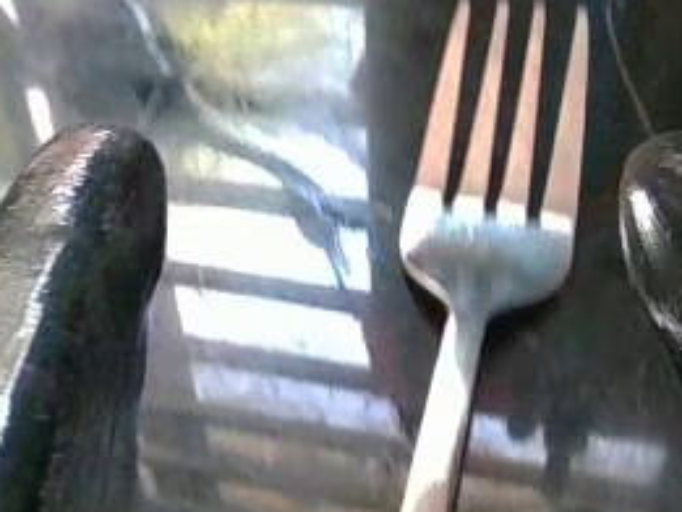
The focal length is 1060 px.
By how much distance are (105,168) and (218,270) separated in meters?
0.06

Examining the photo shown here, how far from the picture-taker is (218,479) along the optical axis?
12.6cm

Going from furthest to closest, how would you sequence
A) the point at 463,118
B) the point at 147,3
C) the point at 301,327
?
the point at 147,3
the point at 463,118
the point at 301,327

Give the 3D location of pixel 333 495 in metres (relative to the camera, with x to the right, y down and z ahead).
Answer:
(-0.001, 0.027, 0.124)

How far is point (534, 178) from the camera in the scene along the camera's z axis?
15.5 centimetres

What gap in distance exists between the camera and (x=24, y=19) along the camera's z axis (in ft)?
0.63

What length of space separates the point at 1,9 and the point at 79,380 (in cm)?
14.9

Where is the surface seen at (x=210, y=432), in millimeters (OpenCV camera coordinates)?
(-16, 21, 130)

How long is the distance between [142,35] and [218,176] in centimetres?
4.3

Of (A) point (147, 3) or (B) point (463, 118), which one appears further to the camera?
(A) point (147, 3)

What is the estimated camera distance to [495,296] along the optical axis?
5.56 inches

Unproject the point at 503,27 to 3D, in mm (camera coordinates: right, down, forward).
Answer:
(29, -41, 184)

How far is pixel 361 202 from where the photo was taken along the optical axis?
15.5 cm

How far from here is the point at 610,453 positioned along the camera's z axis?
0.13 meters

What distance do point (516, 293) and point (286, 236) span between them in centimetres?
3.4

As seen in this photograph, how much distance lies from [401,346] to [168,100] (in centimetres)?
6.3

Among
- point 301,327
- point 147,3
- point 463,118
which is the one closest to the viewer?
point 301,327

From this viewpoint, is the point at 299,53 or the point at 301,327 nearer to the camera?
the point at 301,327

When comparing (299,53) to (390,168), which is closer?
(390,168)

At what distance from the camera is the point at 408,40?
182 millimetres

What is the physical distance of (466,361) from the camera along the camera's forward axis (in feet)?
0.44

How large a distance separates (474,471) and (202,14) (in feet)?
0.34

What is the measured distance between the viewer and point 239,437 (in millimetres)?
129
